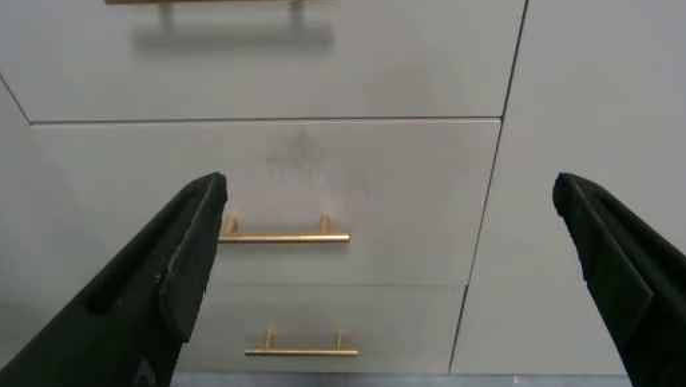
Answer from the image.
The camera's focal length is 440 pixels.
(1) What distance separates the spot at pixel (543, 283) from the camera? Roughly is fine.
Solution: 483 mm.
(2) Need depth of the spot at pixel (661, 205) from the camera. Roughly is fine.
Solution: 395 mm.
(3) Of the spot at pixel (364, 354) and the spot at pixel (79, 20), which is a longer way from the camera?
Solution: The spot at pixel (364, 354).
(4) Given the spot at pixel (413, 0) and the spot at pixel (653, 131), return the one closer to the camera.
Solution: The spot at pixel (413, 0).
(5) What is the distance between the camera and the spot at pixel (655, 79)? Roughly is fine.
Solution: 306 mm.
